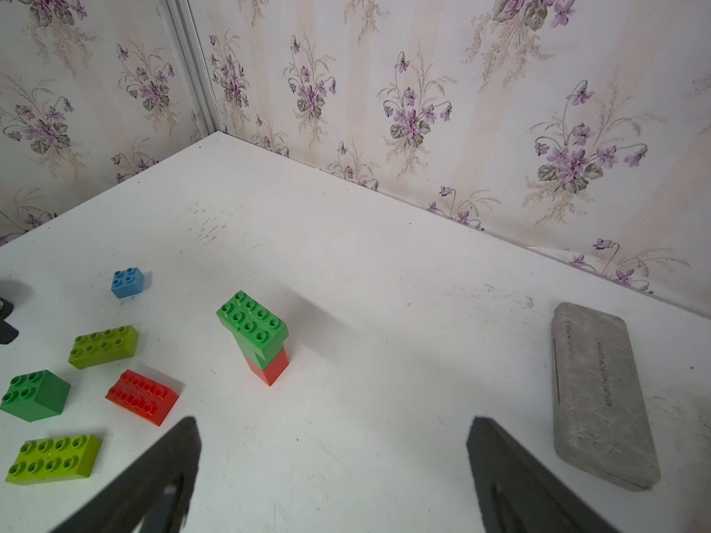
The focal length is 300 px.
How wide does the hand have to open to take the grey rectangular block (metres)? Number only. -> 0.08
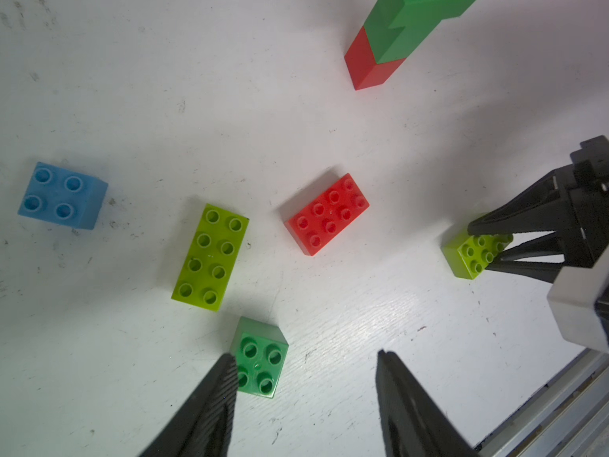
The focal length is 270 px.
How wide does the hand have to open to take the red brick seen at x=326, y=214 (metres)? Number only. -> 0.03
